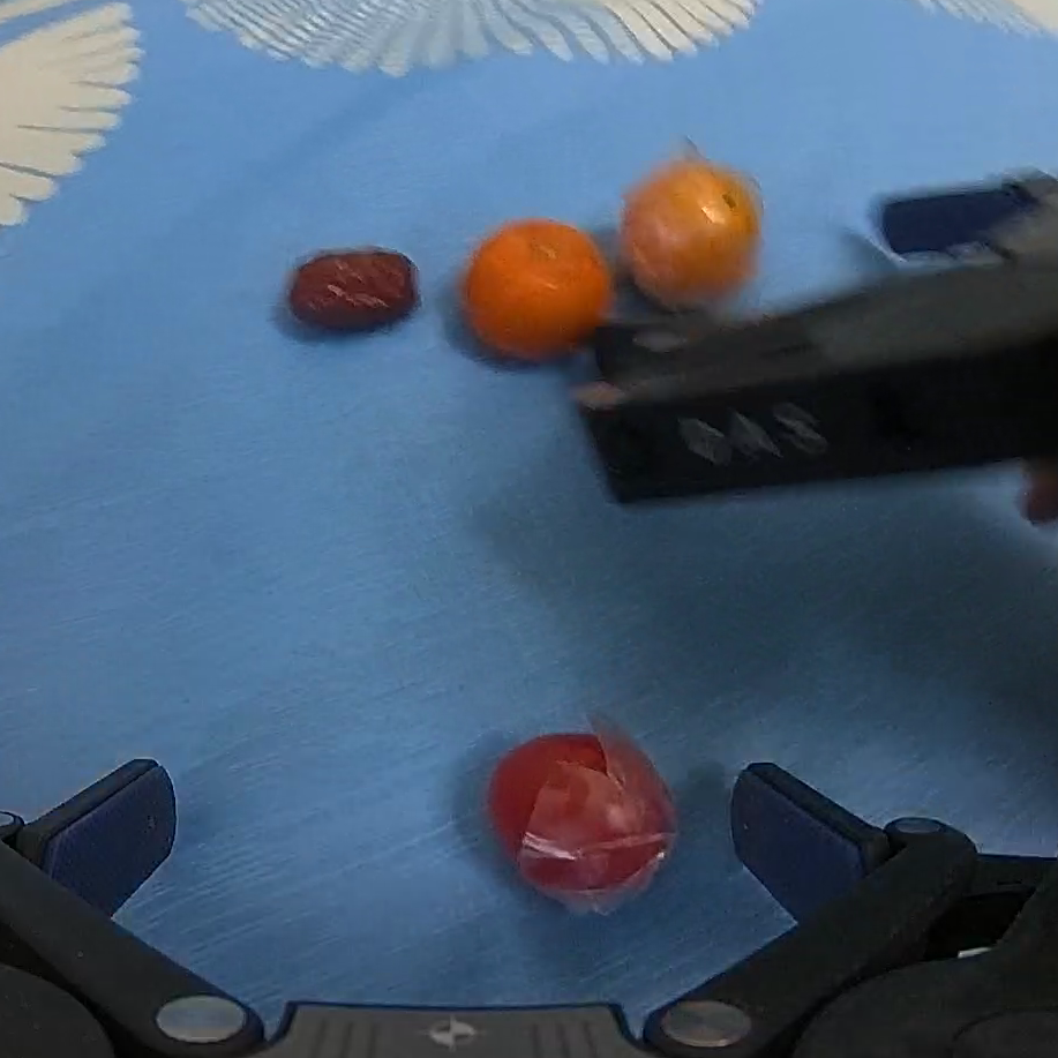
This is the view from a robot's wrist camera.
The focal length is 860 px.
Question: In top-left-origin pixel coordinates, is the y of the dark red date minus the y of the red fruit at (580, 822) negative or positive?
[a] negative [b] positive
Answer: a

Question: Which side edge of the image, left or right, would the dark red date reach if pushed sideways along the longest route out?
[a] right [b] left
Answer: a

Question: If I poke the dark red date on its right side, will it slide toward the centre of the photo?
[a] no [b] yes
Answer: a

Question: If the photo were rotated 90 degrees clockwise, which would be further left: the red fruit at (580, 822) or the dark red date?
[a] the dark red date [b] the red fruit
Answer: b

